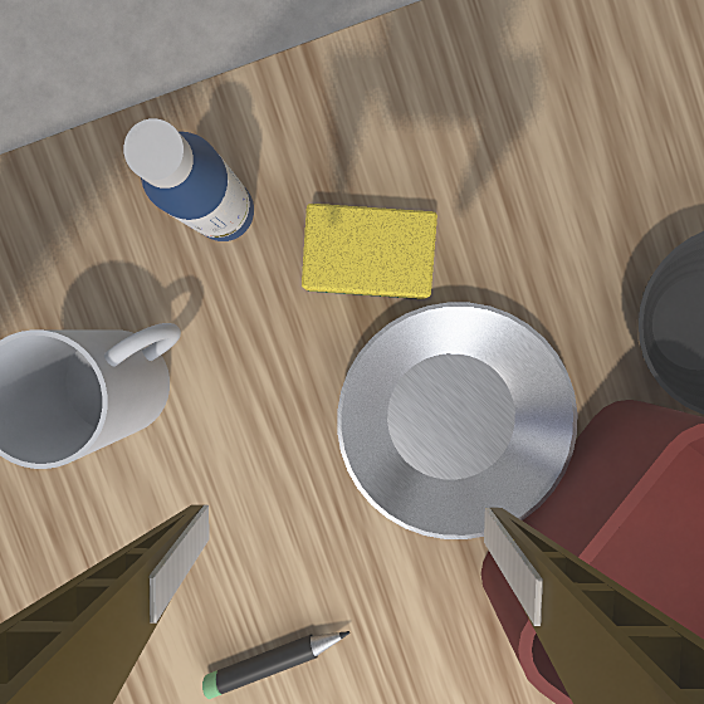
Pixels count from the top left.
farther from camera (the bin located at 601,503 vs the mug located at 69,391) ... mug
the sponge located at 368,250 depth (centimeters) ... 31.4
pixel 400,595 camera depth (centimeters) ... 35.2
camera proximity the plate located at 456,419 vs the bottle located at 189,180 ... bottle
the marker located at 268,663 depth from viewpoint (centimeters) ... 34.1
